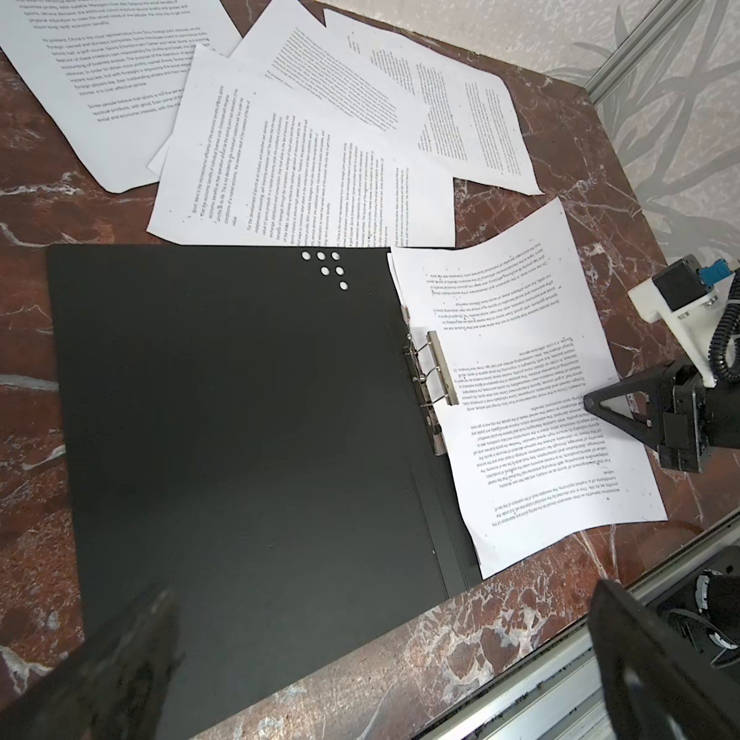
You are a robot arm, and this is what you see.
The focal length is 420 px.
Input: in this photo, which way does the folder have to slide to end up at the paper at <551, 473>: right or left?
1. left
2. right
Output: 2
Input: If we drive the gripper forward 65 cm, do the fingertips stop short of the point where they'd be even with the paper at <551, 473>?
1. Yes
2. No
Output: 2
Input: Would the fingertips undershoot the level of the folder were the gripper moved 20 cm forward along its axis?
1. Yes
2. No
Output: 2
